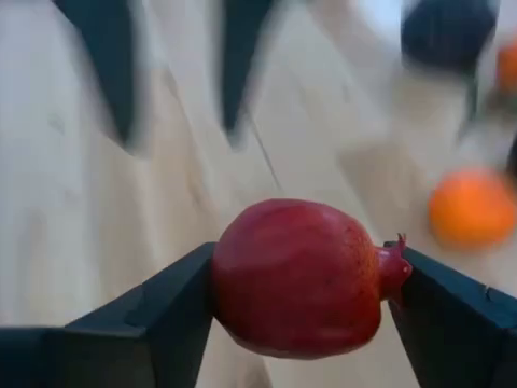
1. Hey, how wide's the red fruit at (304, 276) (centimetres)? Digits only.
5
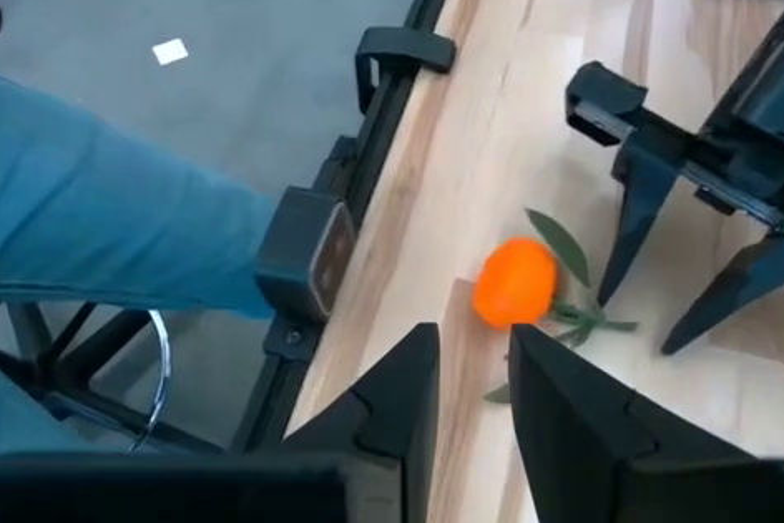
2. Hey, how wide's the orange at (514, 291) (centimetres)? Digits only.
3
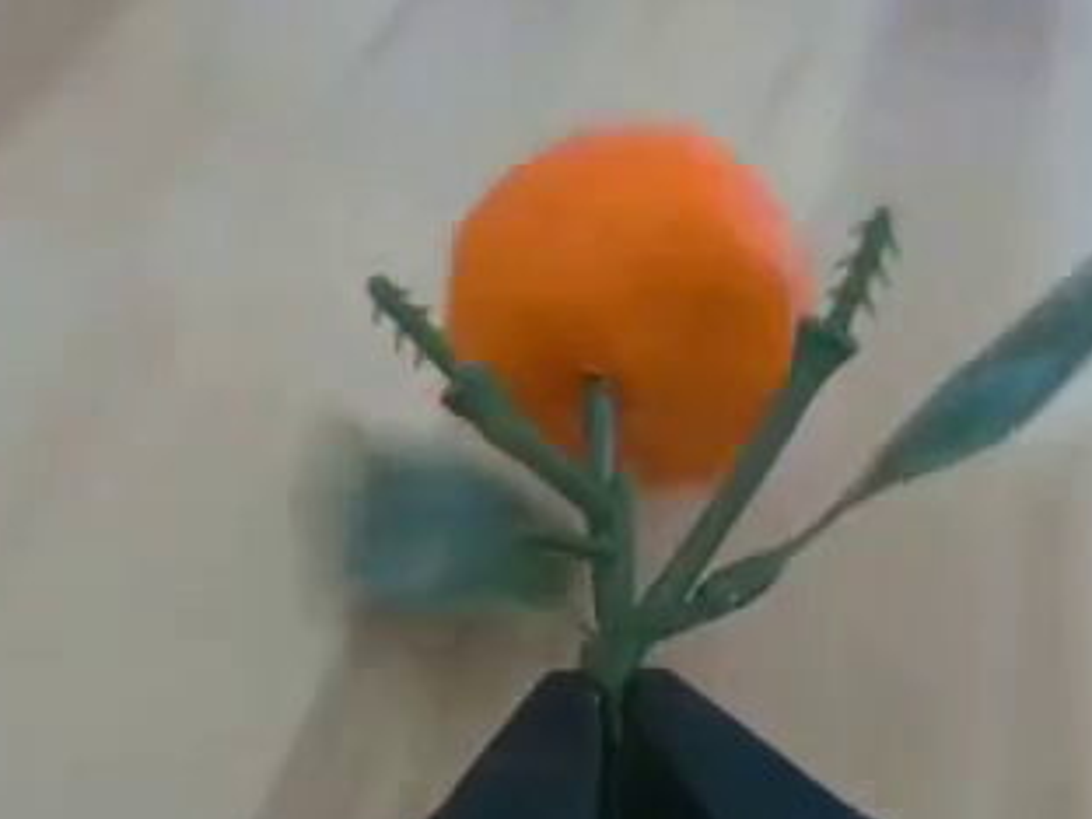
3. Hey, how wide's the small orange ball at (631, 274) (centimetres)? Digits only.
4
